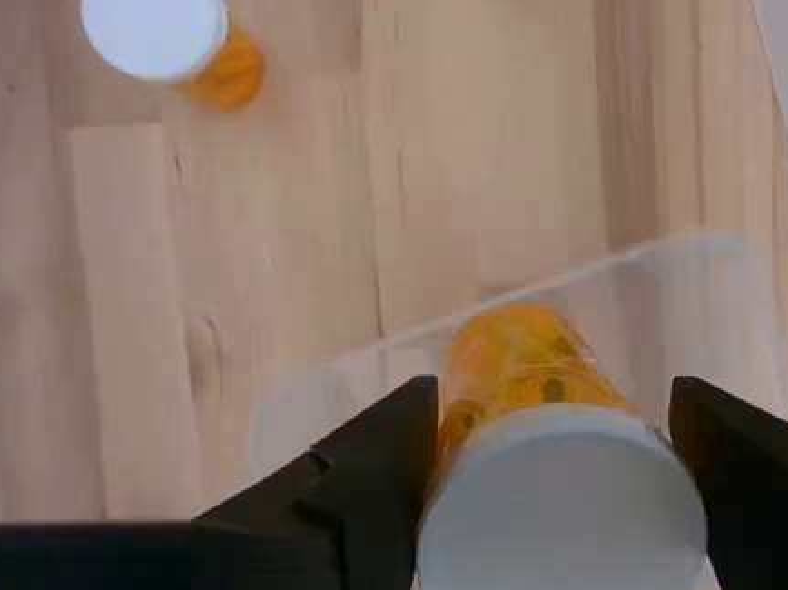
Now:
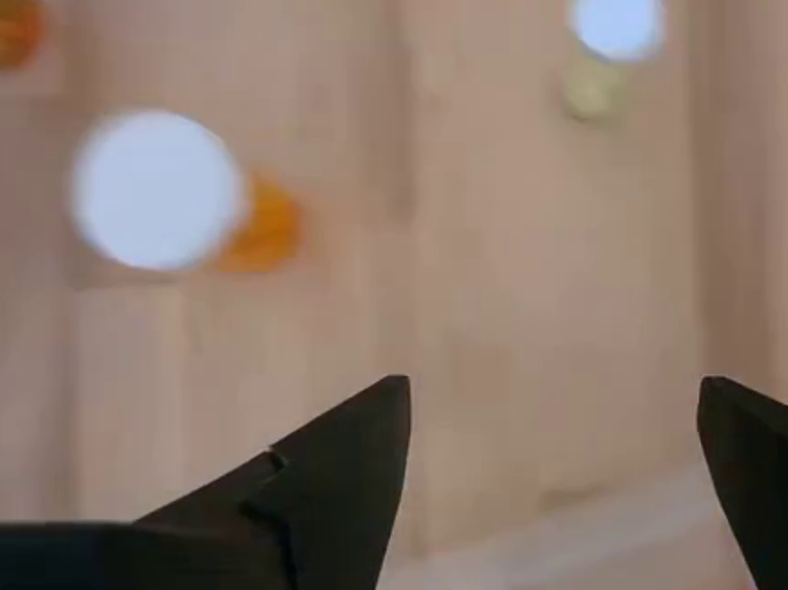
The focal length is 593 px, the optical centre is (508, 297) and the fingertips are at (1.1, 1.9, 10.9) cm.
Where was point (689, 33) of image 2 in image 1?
out of view
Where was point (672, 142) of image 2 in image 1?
out of view
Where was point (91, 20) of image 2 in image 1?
out of view
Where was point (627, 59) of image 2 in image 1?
out of view
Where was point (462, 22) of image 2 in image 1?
out of view
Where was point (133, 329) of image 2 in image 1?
[121, 162]
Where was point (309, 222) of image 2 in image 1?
[271, 67]
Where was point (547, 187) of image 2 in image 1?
[474, 38]
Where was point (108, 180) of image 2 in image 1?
out of view
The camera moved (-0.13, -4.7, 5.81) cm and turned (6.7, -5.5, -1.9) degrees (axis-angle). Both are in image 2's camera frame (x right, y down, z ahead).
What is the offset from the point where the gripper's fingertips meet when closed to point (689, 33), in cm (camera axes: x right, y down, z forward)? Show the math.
Same point in image 1: out of view, so can't triangulate
Depth: about 23.3 cm
Right of the camera: about 7.2 cm
Down from the camera: about -10.5 cm
From the fingertips = (right, down, depth) - fingertips = (7.2, -10.5, 23.3) - (1.1, 1.9, 10.9) = (6.1, -12.4, 12.4) cm
Between the fingers? no
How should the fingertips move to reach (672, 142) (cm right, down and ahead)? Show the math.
Same point in image 1: out of view, so can't triangulate
Depth: about 23.2 cm
Right of the camera = (x - centre x) * depth / focal length = (672 - 508) * 23.2 / 593 = 6.4 cm
Down from the camera = (y - centre y) * depth / focal length = (142 - 297) * 23.2 / 593 = -6.1 cm
From the fingertips = (right, down, depth) - fingertips = (6.4, -6.1, 23.2) - (1.1, 1.9, 10.9) = (5.3, -8.0, 12.3) cm
Between the fingers? no
